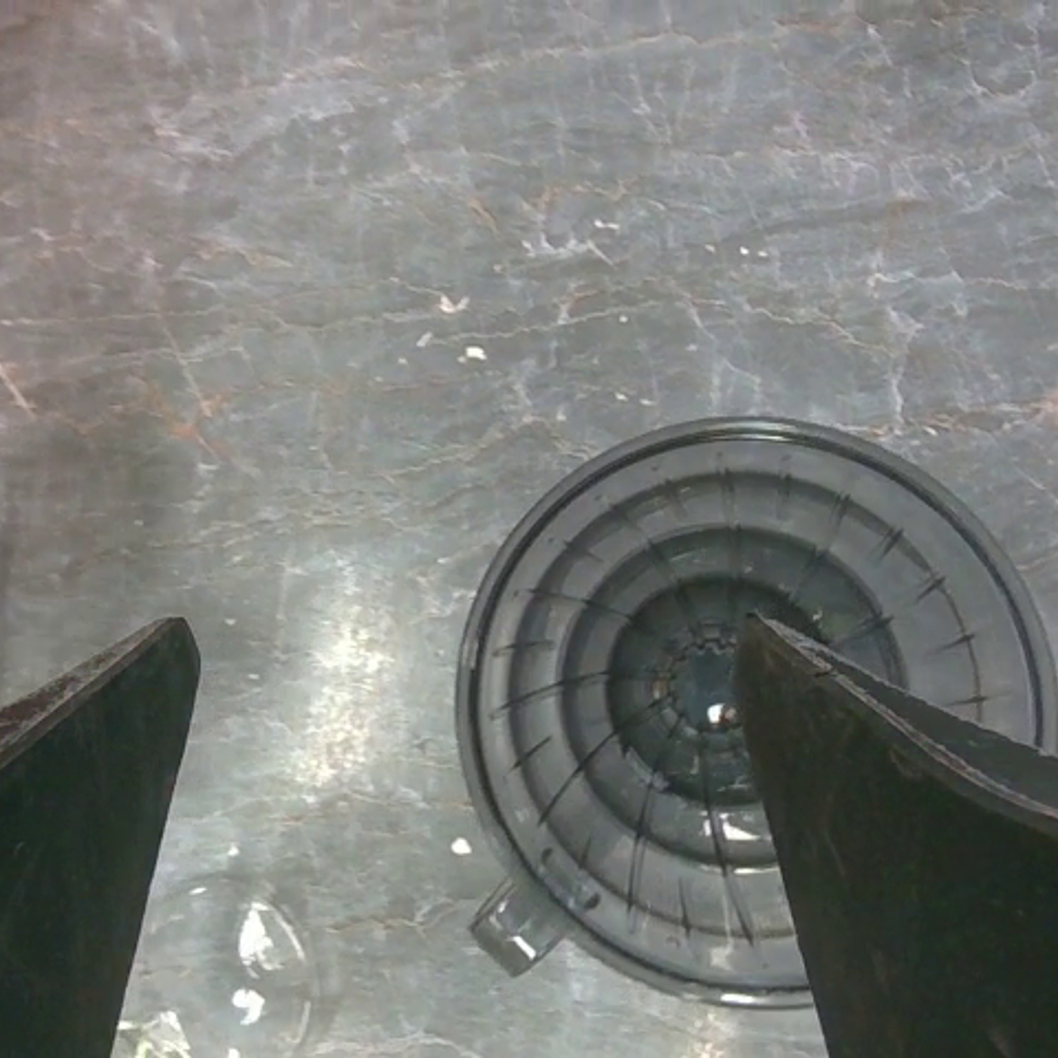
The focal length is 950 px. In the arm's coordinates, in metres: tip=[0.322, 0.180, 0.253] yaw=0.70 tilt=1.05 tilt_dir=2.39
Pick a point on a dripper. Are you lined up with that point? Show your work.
Dripper: pixel (605, 664)
Where the gripper would land, going straight down: (500, 648)
Error right in the picture ≈ 0.018 m
Error up in the picture ≈ -0.003 m
Picture right, in the arm's axes = (cos(yaw), sin(yaw)) = (cos(0.70), sin(0.70)) = (0.765, 0.644)
Picture up, in the arm's axes = (-sin(yaw), cos(yaw)) = (-0.644, 0.765)
Move = error right × picture right + error up × picture up = 0.018 × (0.765, 0.644) + (-0.003) × (-0.644, 0.765) = (0.016, 0.009) m
Goal = tip + move = (0.322, 0.180) + (0.016, 0.009) = (0.338, 0.189) m
Distance to move = √(0.016² + 0.009²) = 0.018 m
Lined up (within 0.02 m)? 0.018 < 0.02, so yes
